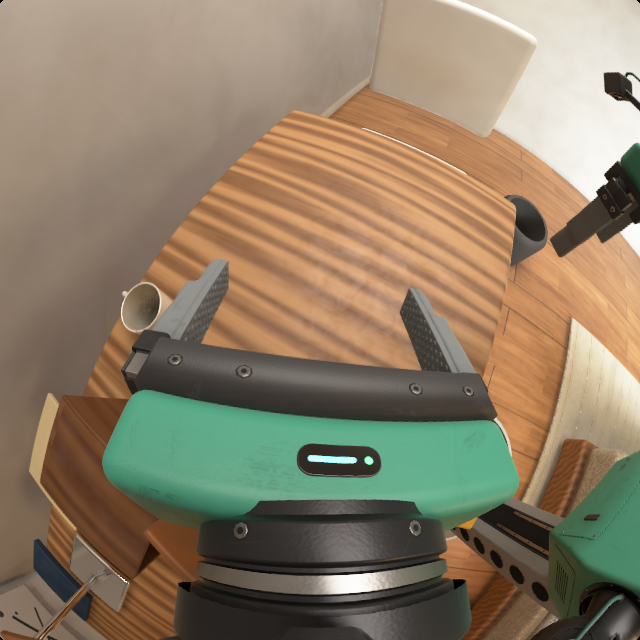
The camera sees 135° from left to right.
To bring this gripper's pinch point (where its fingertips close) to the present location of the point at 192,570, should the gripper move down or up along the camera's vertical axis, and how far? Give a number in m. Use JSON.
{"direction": "down", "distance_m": 0.223}

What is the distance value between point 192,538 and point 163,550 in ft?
0.138

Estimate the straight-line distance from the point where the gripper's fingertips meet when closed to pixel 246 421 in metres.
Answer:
0.115

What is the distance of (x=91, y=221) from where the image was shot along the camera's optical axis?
59.0 cm

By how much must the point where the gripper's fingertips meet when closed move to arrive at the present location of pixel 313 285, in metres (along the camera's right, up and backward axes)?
(-0.011, 0.042, -0.325)

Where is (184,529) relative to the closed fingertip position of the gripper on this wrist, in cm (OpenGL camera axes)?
(-12.3, -21.1, -1.0)

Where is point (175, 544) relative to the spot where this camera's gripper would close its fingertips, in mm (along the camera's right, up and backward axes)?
(-120, -207, 16)

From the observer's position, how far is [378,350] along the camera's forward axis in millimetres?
458

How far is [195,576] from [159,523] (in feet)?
0.179

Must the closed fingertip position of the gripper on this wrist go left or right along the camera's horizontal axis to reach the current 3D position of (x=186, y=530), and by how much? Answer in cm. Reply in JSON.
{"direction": "left", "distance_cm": 12.1}

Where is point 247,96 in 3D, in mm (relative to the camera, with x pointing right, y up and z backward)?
(-320, 986, -883)

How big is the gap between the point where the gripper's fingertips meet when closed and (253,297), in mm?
339

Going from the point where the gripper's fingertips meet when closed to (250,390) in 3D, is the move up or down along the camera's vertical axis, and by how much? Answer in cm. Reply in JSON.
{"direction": "down", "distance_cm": 3.8}

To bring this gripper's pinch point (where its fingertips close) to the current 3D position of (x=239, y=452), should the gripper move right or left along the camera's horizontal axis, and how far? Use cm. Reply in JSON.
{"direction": "left", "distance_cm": 1.7}

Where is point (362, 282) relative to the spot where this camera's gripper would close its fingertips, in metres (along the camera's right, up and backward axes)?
(0.079, 0.049, -0.328)

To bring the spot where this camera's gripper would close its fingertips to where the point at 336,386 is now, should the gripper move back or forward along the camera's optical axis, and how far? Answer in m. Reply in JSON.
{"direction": "back", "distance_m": 0.090}

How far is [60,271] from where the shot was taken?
0.550m

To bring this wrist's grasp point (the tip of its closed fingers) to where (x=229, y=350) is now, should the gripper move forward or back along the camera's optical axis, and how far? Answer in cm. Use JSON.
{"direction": "back", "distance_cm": 8.7}

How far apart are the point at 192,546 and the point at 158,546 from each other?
0.038 metres

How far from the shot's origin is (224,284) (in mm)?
151
